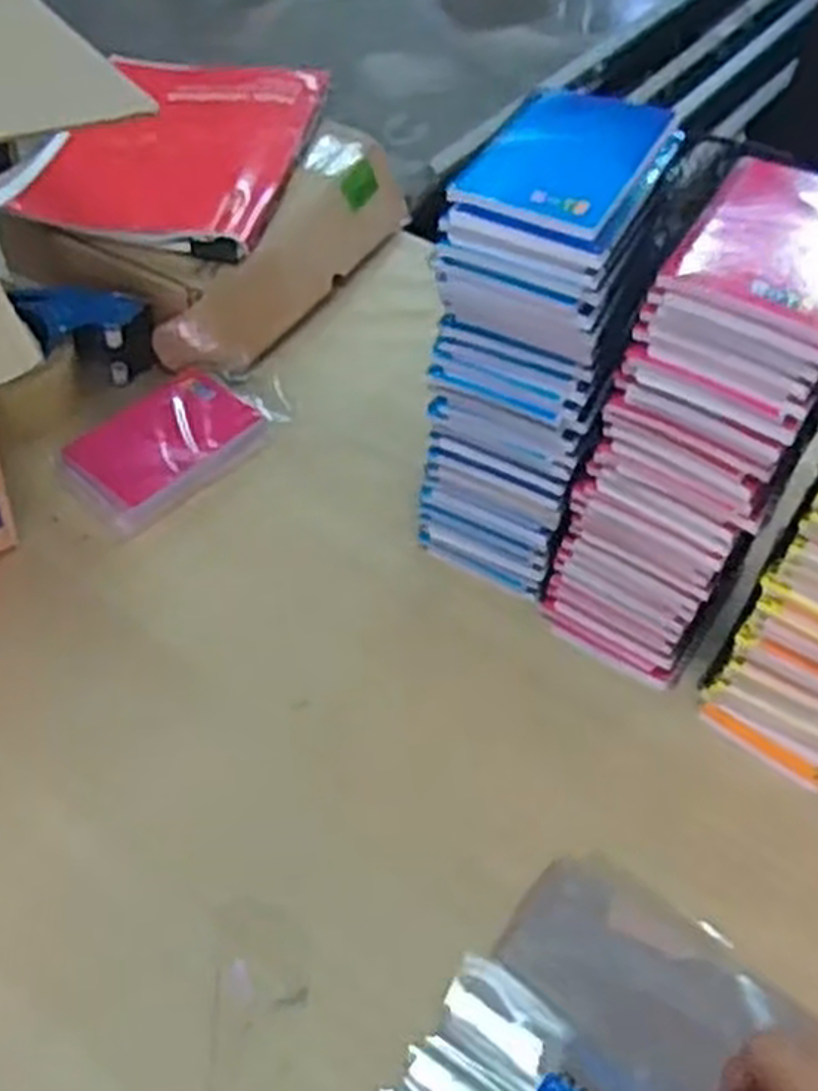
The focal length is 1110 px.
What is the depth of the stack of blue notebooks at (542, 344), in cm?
70.0
